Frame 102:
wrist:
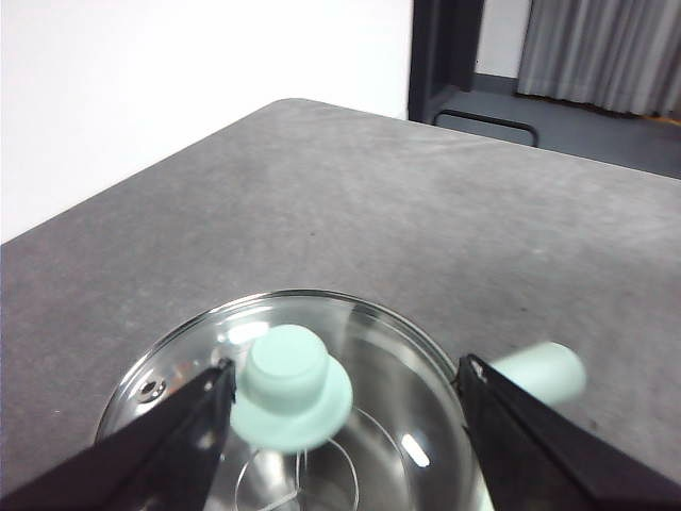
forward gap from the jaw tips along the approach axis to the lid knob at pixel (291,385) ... 0.041 metres.
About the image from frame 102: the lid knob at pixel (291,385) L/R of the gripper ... Left.
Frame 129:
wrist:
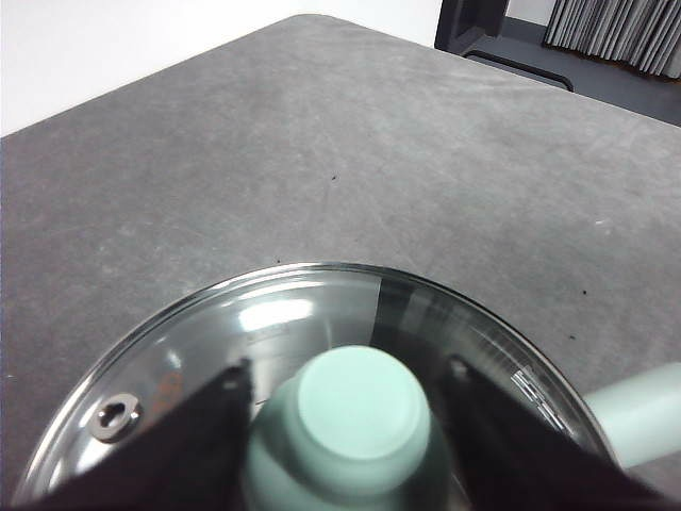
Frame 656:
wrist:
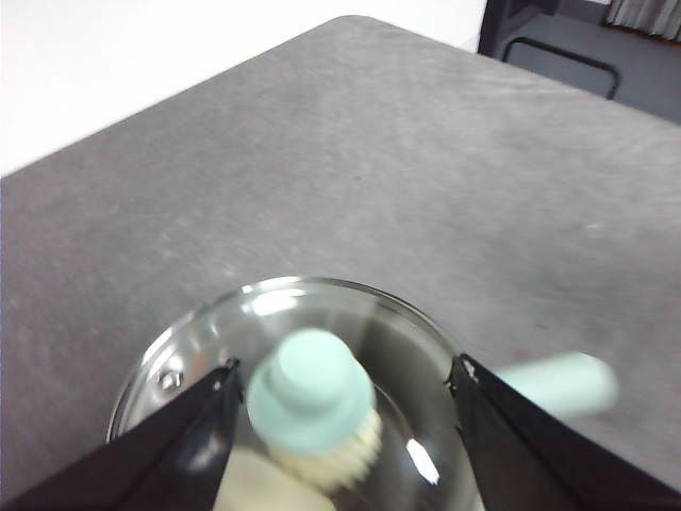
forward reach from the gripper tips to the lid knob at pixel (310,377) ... 0.042 metres.
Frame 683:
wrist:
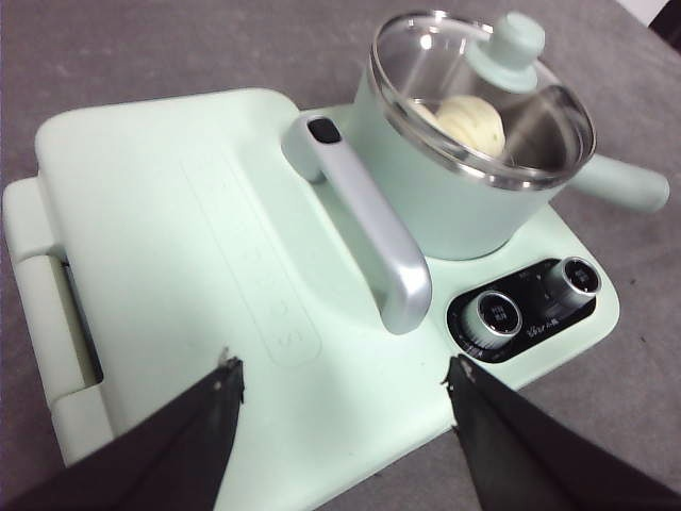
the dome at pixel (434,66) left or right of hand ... Right.
